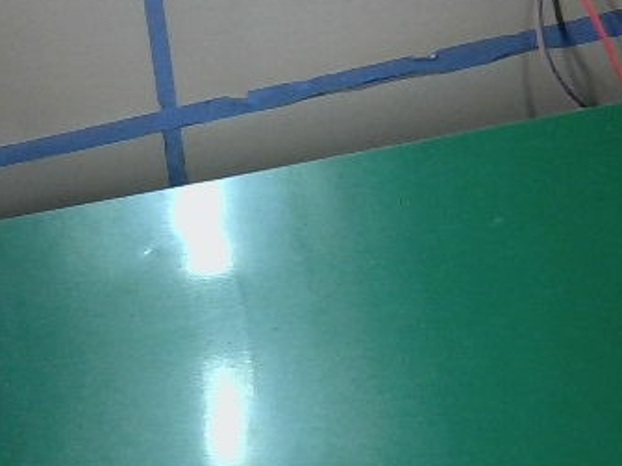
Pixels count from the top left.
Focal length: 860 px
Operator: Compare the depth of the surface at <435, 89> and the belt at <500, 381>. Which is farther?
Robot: surface at <435, 89>
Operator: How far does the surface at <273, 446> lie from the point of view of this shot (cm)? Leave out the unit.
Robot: 31.5
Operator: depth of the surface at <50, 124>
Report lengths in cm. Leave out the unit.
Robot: 44.6
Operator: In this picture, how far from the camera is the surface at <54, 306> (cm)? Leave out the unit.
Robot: 35.2
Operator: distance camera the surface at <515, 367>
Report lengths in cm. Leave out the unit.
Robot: 28.0
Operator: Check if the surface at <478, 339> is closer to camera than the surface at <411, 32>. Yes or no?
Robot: yes
